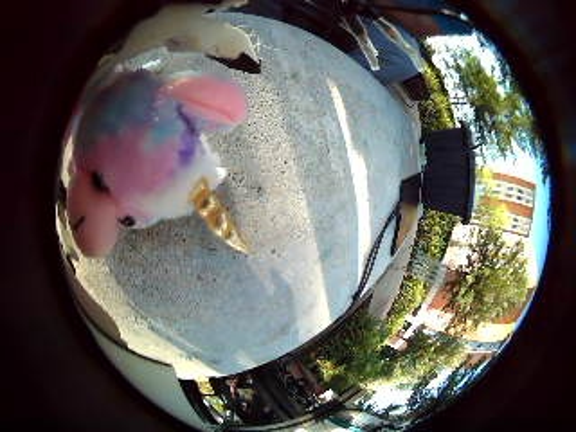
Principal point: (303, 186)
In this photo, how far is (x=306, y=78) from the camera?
12.7 cm

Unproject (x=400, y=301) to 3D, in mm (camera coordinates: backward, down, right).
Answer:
(-3391, 3721, 3689)

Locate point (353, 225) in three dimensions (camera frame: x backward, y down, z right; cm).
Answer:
(-20.3, 4.1, 8.5)

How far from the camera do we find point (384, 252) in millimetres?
333

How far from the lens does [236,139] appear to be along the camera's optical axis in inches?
3.85

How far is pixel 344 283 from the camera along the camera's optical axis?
22.3 cm

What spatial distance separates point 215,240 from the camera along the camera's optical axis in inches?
3.80

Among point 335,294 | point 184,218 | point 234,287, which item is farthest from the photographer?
point 335,294

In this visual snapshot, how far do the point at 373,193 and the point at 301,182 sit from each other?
0.163m

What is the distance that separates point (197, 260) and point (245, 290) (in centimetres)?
5.9

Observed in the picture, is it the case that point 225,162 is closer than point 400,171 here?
Yes

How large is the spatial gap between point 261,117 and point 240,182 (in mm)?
61

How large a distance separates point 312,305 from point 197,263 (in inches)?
7.09

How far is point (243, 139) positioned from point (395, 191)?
0.353 m

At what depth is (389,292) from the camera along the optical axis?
8.290 ft

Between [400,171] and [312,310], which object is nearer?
[312,310]

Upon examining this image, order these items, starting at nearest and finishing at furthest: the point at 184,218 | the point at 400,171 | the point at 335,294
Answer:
1. the point at 184,218
2. the point at 335,294
3. the point at 400,171

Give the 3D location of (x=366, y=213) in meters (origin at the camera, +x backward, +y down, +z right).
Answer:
(-0.222, 0.023, 0.116)

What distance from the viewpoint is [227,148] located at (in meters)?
0.095

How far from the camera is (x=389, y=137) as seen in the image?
265 millimetres

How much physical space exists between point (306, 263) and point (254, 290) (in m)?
0.068

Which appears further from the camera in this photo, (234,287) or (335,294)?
(335,294)

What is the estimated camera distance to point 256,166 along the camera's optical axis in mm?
110
